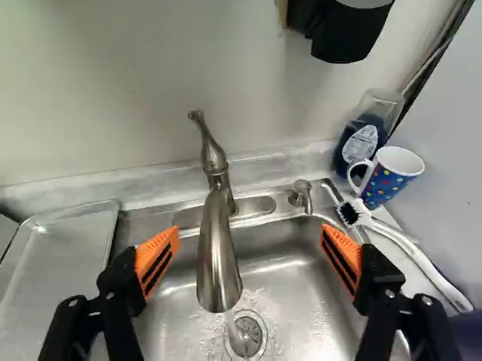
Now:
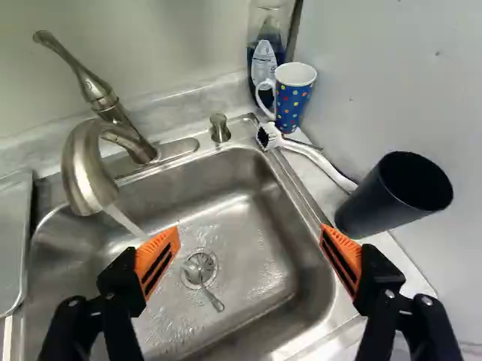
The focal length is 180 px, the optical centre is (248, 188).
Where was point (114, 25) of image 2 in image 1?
[236, 98]
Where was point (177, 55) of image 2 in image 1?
[278, 124]
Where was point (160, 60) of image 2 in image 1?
[261, 127]
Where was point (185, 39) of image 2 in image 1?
[290, 113]
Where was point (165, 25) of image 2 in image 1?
[278, 102]
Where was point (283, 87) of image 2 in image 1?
[387, 172]
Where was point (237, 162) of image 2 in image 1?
[307, 228]
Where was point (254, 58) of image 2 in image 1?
[353, 137]
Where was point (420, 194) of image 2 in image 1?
out of view
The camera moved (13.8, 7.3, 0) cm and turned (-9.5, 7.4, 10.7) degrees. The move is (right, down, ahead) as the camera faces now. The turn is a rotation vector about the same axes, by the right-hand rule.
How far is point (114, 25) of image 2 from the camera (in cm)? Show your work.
Match in image 1: (236, 98)
Lens distortion: too large to triangulate
Depth ~ 31.0 cm
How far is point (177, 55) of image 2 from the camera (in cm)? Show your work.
Match in image 1: (278, 124)
Lens distortion: small
Corrected for the turn = (278, 124) rotated by (9.5, -7.4, -10.7) degrees = (240, 86)
Parallax in x = 240 - 177 = 63 px
Pixels from centre = 240 - 248 = -8 px
Depth = (focal length * move right - pixels from centre * move ahead) / parallax = (180 * 13.8 - (-8) * 0) / 63 = (2484 - 0) / 63 = 2484 / 63 = 39.4 cm
